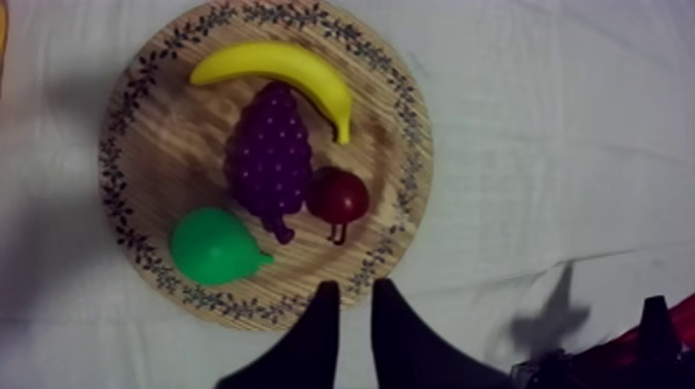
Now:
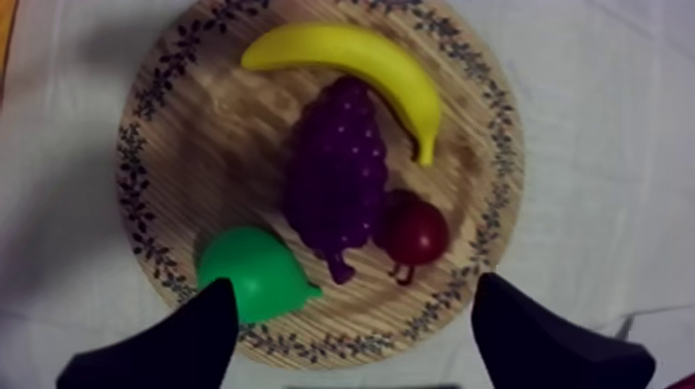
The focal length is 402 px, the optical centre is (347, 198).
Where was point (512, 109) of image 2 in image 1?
[414, 89]
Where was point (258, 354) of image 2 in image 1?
[227, 320]
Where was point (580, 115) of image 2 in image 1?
[481, 88]
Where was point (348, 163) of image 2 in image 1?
[278, 146]
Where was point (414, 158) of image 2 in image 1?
[334, 140]
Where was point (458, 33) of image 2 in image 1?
[361, 35]
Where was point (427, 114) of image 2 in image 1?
[339, 102]
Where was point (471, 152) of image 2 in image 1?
[382, 129]
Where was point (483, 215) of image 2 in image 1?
[401, 180]
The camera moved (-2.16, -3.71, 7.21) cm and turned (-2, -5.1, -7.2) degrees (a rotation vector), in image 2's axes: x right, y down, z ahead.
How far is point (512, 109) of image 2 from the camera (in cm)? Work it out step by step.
Same point in image 1: (414, 89)
Lens distortion: too large to triangulate
Estimated depth ≈ 31.0 cm
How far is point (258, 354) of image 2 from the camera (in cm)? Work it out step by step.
Same point in image 1: (227, 320)
Lens distortion: too large to triangulate
Estimated depth ≈ 30.8 cm
